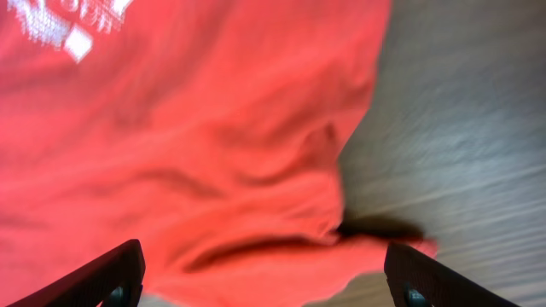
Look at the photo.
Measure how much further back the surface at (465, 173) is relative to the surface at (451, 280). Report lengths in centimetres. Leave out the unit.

11.7

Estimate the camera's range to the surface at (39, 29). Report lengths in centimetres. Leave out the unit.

15.9

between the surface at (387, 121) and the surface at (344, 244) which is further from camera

surface at (344, 244)

